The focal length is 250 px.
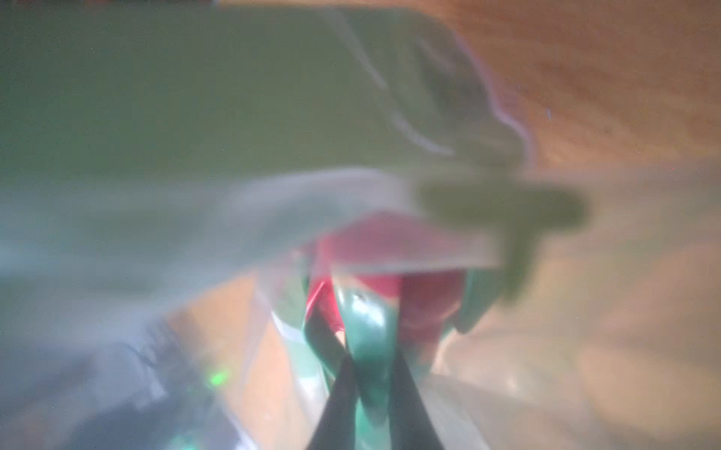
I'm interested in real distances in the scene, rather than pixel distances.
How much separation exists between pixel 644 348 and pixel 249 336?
0.399m

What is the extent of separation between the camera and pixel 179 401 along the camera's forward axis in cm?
40.6

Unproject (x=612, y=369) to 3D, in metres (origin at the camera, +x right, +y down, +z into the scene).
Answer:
(0.182, 0.101, 0.185)

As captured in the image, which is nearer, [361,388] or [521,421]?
[361,388]

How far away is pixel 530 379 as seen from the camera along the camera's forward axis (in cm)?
20.8

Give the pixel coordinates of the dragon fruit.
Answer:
[427, 302]

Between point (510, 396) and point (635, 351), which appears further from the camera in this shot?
point (510, 396)

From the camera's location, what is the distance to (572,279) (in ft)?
0.637

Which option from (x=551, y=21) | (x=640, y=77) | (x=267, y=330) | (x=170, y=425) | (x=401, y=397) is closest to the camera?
(x=401, y=397)

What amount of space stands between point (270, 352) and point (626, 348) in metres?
0.353

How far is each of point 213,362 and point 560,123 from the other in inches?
19.80

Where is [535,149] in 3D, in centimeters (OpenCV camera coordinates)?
(13.6, -5.5, 20.1)

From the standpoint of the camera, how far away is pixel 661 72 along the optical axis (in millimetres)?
170

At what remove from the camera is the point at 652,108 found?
17.2cm

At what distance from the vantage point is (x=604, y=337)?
18.6cm

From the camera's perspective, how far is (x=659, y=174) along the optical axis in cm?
17.1

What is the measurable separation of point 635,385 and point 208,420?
516mm

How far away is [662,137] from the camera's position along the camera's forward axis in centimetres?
17.0
